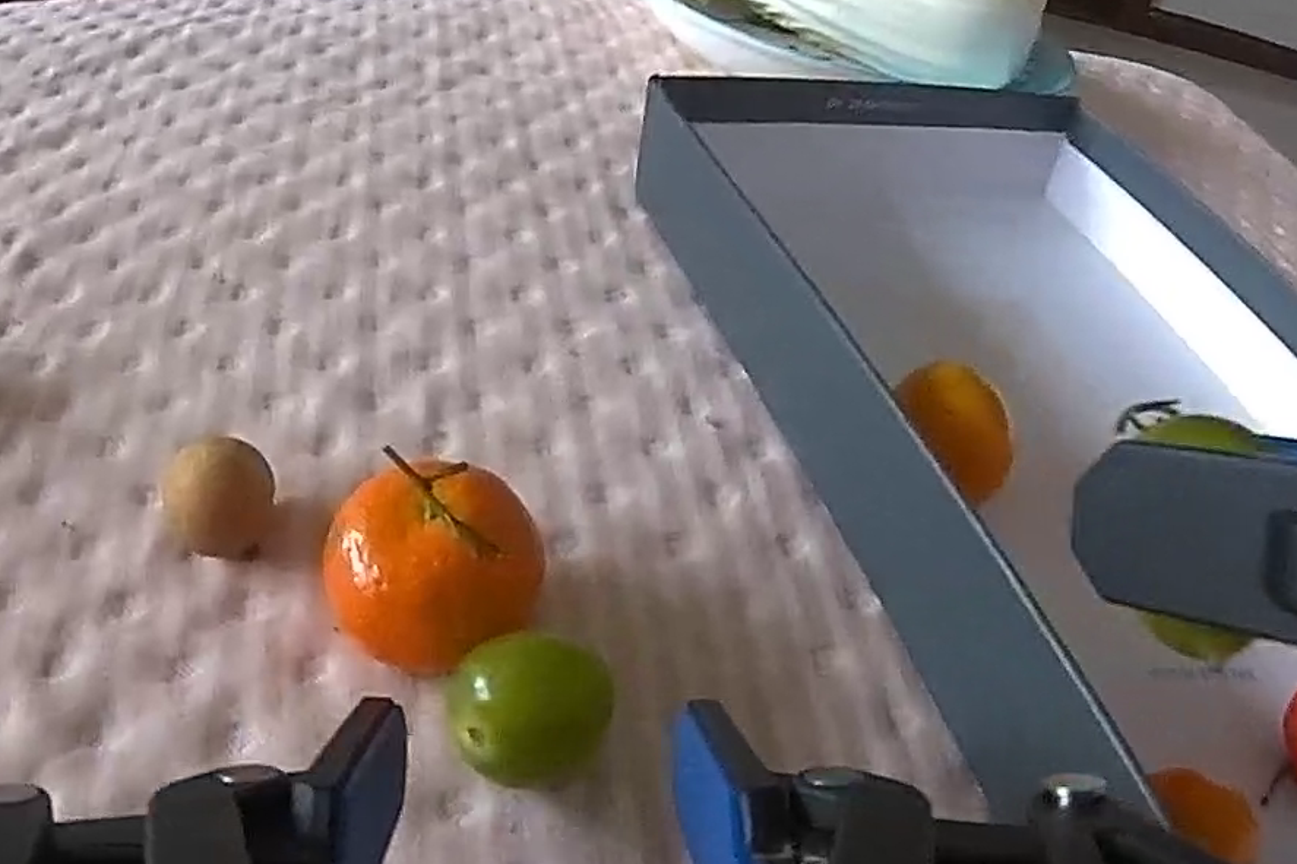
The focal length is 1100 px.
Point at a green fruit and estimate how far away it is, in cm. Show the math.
Location: (532, 746)
Edge pixels: (449, 679), (603, 741)
Size in the image = sqrt((603 - 449)^2 + (741 - 679)^2) = 166 px
Actual size ≈ 2.8 cm
Depth = focal length * actual size / size in the image = 1100 * 2.8 / 166 = 18.6 cm
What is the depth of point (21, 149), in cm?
33.4
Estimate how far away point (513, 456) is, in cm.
24.7
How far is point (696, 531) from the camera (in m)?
0.236
